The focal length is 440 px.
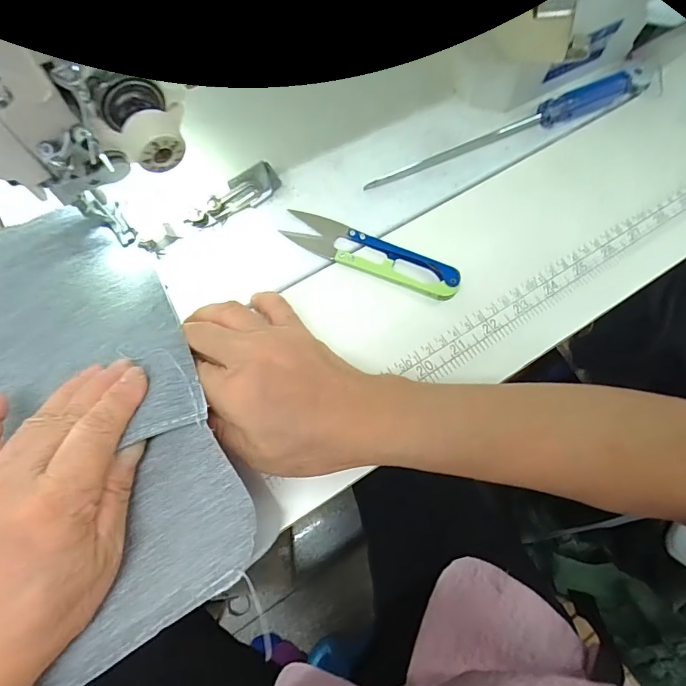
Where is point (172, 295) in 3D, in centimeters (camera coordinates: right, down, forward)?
(-10.7, -3.0, 27.3)

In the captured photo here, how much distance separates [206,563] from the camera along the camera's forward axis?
0.647 feet

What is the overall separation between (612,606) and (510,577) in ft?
1.791

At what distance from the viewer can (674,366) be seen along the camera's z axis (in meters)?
0.388

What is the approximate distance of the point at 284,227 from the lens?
11.58 inches

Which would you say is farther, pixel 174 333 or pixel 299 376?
pixel 174 333

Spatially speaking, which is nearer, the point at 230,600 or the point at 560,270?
the point at 560,270

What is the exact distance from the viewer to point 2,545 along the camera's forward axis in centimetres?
15.8

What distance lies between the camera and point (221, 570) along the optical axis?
19.6cm

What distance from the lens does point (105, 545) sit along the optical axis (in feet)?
0.591

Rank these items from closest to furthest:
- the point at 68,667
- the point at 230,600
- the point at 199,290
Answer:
1. the point at 68,667
2. the point at 199,290
3. the point at 230,600

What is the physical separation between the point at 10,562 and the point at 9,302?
0.492 ft

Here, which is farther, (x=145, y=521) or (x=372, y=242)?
(x=372, y=242)

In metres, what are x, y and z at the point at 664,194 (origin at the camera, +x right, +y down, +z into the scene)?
(0.230, -0.106, 0.312)

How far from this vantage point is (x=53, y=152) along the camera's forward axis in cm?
18.1

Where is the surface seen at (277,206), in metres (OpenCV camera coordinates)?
(-0.044, -0.093, 0.296)

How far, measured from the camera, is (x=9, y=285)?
248 mm

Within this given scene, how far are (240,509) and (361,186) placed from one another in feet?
0.720

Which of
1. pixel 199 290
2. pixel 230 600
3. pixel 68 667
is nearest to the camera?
pixel 68 667

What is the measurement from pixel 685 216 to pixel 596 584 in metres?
0.705

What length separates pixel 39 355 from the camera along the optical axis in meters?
0.240

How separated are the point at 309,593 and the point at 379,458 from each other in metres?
0.805

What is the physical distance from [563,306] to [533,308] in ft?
0.062
